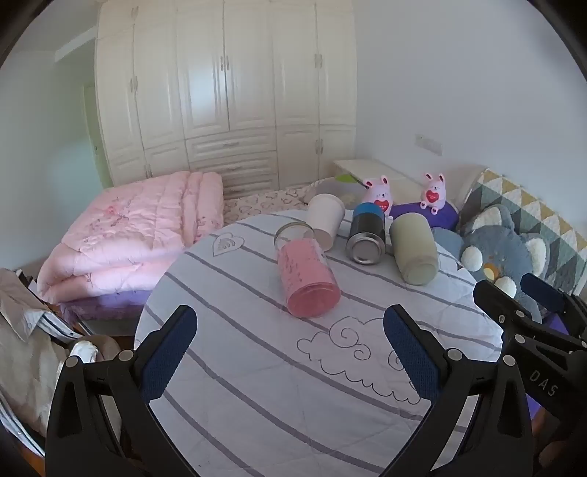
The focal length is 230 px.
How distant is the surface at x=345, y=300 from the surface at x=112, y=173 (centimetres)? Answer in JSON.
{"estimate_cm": 223.3}

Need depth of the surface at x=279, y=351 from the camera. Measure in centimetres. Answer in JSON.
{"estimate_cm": 23.9}

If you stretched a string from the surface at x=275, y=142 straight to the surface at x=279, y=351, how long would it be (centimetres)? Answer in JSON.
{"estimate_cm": 189.6}

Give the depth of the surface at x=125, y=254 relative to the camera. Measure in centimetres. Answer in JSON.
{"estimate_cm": 68.6}

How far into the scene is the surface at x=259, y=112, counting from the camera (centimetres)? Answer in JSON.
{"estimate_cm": 166.9}

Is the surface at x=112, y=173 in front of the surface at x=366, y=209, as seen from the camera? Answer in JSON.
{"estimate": false}

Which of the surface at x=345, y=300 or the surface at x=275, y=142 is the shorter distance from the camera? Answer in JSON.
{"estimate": "surface at x=345, y=300"}

